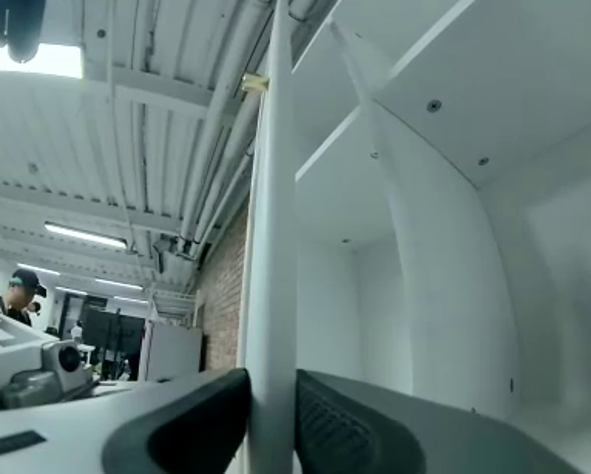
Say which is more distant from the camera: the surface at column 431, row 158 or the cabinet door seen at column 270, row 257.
The surface at column 431, row 158.
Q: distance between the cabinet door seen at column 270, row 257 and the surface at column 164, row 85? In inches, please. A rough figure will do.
65 inches.
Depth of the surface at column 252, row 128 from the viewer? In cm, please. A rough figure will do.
130 centimetres.
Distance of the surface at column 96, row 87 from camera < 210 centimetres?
Yes.
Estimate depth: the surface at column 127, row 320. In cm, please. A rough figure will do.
318 centimetres.
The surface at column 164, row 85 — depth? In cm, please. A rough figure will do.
121 centimetres.
